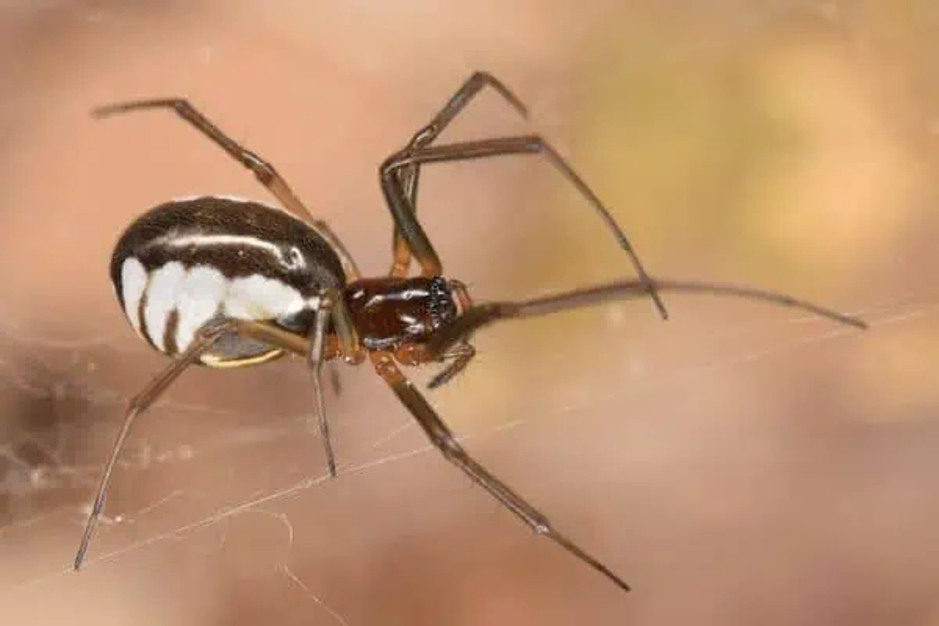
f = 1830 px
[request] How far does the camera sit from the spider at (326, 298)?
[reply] 2.6cm
